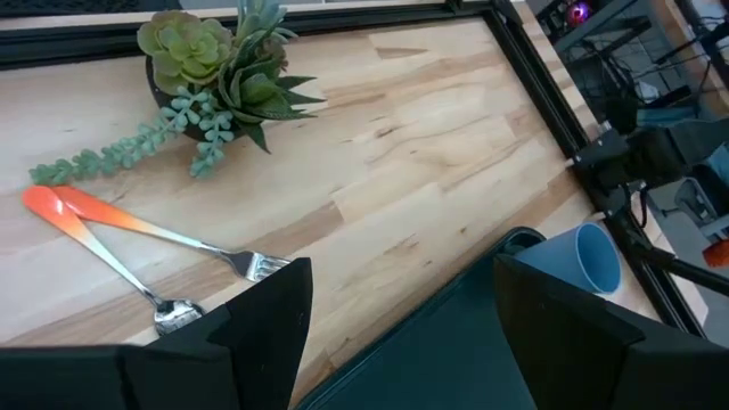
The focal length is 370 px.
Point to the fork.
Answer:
(264, 265)

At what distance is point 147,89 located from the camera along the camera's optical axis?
13.00 inches

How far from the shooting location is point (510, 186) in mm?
556

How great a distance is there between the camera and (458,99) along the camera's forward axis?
558 millimetres

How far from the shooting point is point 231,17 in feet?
1.246

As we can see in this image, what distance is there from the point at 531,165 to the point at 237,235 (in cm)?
47.8

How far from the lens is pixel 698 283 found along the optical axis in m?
0.594

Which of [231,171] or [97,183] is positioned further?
[231,171]

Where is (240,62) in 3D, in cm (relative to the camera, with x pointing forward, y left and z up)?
(28.0, 9.7, 11.2)

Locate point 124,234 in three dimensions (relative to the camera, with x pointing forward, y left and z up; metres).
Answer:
(0.287, 0.190, -0.020)

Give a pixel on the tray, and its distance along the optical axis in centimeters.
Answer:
[457, 341], 41.0 centimeters

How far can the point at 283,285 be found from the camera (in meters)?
0.084

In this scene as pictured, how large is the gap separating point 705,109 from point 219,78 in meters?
2.074

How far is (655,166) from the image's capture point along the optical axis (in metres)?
0.571

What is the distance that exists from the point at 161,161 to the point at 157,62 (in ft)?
0.279

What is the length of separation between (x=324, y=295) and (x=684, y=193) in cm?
274.6

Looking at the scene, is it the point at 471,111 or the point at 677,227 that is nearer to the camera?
the point at 471,111

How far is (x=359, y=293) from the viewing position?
372mm

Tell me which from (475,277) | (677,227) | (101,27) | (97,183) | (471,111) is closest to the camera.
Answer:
(97,183)
